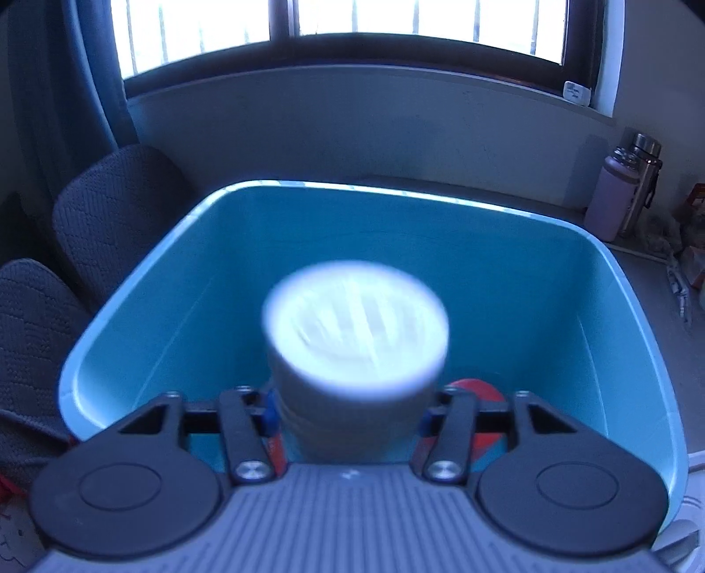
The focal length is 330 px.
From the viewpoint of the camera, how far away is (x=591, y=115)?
45.6 cm

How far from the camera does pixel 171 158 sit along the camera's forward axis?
0.72 m

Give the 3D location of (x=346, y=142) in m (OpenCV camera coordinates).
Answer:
(-0.015, -0.326, 0.639)

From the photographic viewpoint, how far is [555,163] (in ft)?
1.81

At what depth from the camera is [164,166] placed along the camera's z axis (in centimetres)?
67.2

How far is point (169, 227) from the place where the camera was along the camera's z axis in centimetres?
67.3

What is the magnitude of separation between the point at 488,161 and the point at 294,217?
20.30 inches

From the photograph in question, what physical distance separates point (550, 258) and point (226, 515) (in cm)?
26.5

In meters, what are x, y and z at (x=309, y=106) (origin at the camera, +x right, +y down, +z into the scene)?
(-0.091, -0.396, 0.594)

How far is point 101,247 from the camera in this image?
0.51 m

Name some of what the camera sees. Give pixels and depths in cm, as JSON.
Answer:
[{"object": "bottle", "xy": [610, 199], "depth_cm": 46.1}]

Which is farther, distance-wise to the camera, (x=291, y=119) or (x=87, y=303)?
(x=291, y=119)

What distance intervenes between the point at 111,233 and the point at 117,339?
54.7cm

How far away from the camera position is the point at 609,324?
167 mm

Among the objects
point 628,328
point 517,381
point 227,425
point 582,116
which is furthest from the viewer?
point 582,116

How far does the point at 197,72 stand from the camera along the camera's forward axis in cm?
63.1

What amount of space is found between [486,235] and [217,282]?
21.7 centimetres
